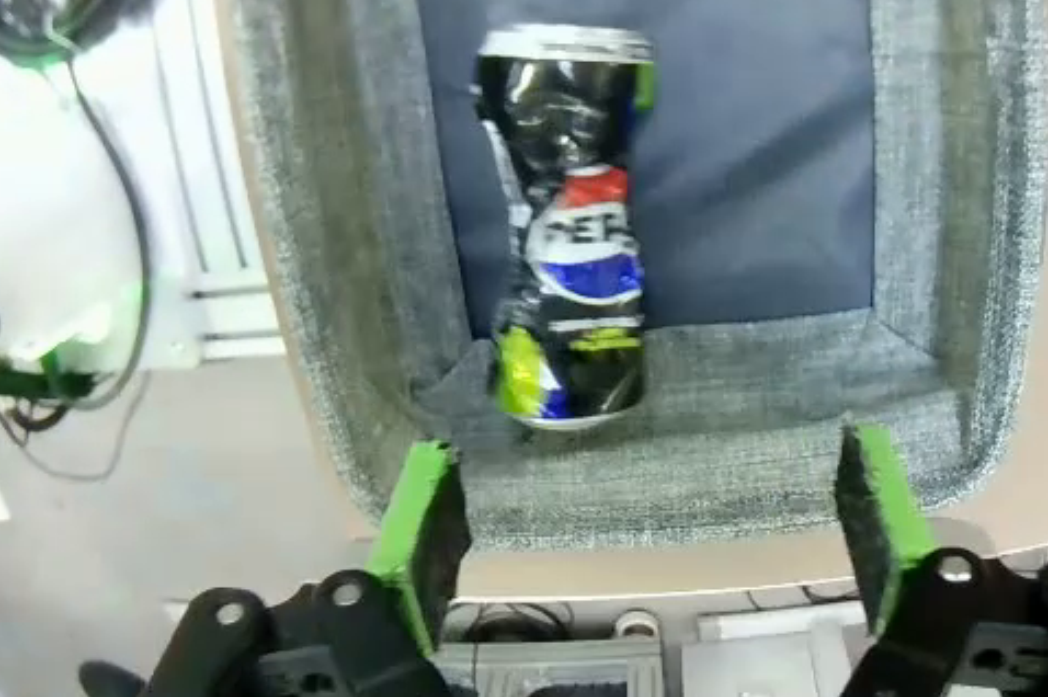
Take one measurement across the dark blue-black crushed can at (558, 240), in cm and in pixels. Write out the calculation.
True size ≈ 13.4 cm
Endpoints: (552, 428), (567, 25)
Apparent size = √((567 - 552)² + (428 - 25)²) = 403 px
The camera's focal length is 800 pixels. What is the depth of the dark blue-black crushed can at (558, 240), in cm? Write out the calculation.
Depth = focal length × true size / apparent size = 800 × 13.4 / 403 = 26.6 cm
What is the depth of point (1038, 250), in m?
0.217
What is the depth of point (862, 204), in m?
0.288
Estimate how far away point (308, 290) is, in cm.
22.2
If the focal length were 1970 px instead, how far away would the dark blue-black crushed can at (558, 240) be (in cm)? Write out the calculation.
Depth = focal length × true size / apparent size = 1970 × 13.4 / 403 = 65.5 cm
